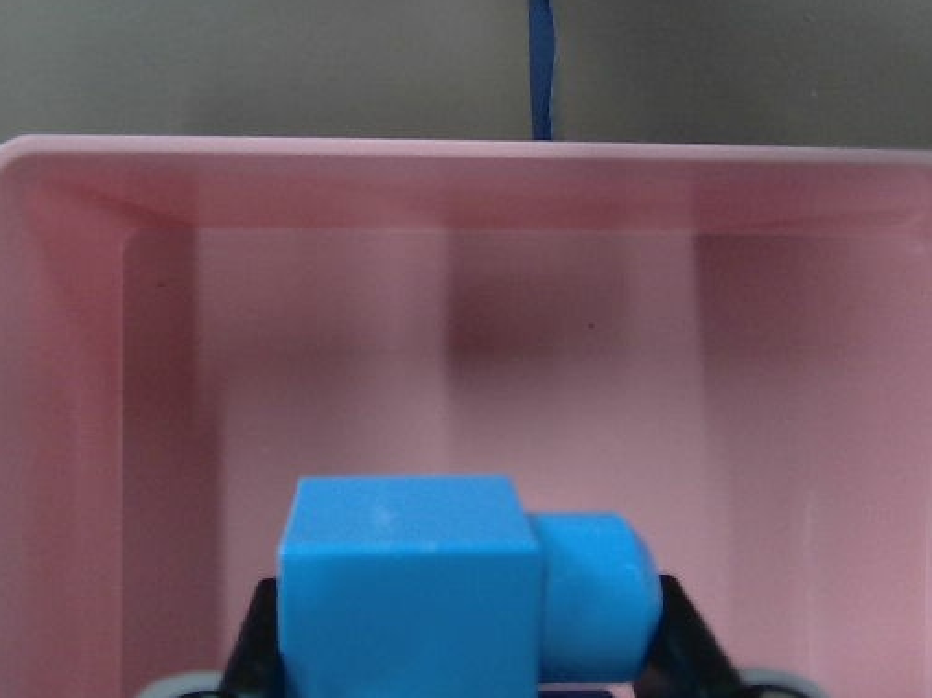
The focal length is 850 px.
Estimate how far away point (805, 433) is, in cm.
32.1
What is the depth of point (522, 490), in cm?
31.0
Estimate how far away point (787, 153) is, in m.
0.213
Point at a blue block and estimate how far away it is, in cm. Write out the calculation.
Position in the image: (407, 573)
Edges: (279, 610), (538, 610)
Size in the image = 538 - 279 = 259 px
Actual size ≈ 3.7 cm
Distance from the camera = focal length * actual size / size in the image = 850 * 3.7 / 259 = 12.1 cm
